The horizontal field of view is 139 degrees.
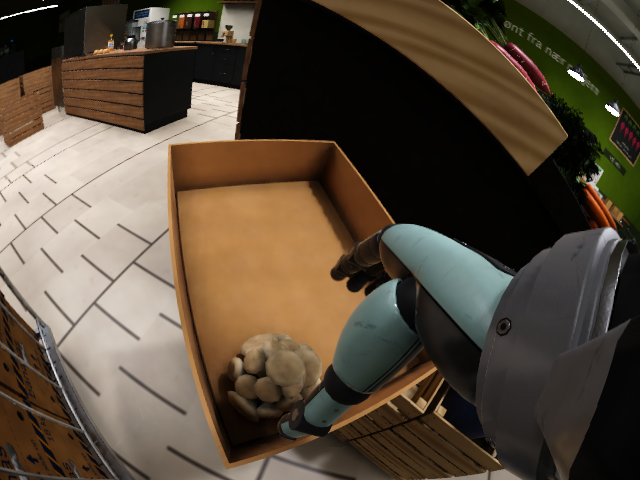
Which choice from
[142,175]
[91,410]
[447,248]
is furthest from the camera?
[142,175]

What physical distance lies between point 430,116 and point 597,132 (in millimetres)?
5984

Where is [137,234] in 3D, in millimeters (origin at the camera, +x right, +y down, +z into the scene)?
(-1036, -31, 1248)

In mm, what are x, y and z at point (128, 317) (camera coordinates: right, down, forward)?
(-836, 338, 904)

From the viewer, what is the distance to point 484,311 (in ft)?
0.178

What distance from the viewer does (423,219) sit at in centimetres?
69.0

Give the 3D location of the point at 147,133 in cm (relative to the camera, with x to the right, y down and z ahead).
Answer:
(-180.6, -111.5, 219.2)

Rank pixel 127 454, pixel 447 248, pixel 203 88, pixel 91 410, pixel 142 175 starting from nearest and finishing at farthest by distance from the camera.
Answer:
pixel 447 248 < pixel 127 454 < pixel 91 410 < pixel 142 175 < pixel 203 88

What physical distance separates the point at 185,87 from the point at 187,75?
0.479 feet

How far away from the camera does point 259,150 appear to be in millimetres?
412

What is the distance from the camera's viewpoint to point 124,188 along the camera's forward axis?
1.498m

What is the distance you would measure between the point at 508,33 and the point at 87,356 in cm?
603.8

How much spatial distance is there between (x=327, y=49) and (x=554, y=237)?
813 mm

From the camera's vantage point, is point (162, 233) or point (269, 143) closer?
point (269, 143)

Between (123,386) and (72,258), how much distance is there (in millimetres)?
813

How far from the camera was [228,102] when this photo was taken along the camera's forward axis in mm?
3410

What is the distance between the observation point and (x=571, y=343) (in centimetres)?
2.5

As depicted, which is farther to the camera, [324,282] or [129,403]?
[129,403]

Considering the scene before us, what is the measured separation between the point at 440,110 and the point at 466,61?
0.467 ft

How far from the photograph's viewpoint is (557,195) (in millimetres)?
454

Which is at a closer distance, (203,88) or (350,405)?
(350,405)

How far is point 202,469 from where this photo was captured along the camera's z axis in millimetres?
580

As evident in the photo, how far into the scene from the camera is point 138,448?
0.549 meters
